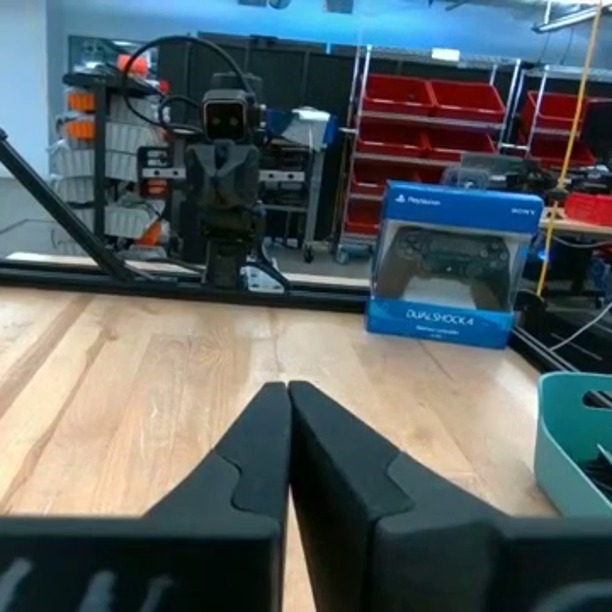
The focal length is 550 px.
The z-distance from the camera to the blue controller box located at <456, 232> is 63.2 centimeters.
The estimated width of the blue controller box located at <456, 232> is 16.5 centimeters.
